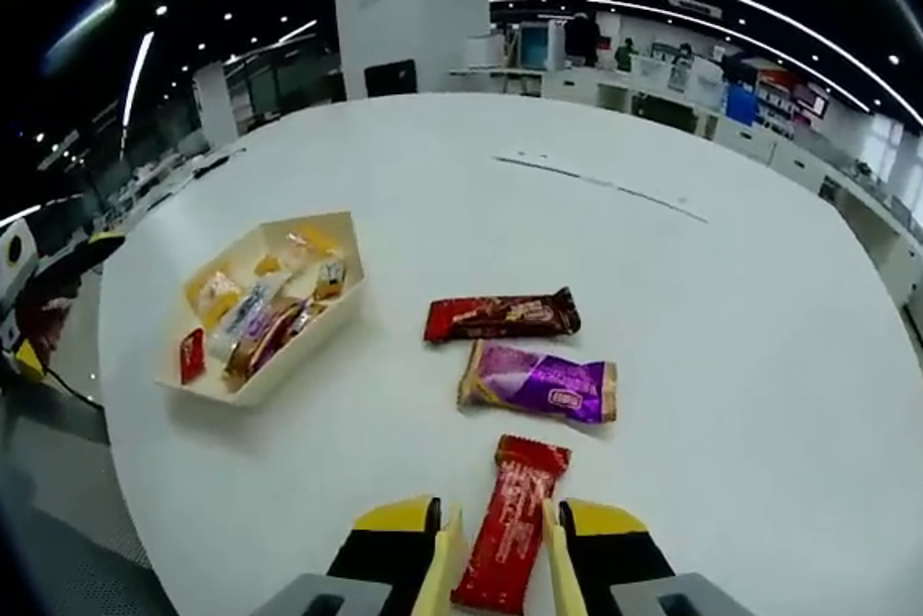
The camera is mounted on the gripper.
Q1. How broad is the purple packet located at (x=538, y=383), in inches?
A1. 1.3

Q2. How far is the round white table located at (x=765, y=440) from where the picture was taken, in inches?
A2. 6.4

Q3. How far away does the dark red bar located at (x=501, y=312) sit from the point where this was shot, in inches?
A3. 8.3

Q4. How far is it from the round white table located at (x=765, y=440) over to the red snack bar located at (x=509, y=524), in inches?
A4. 6.6

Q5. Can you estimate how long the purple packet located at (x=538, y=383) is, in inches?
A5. 3.3

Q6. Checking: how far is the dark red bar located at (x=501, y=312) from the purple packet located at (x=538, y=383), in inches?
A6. 2.2

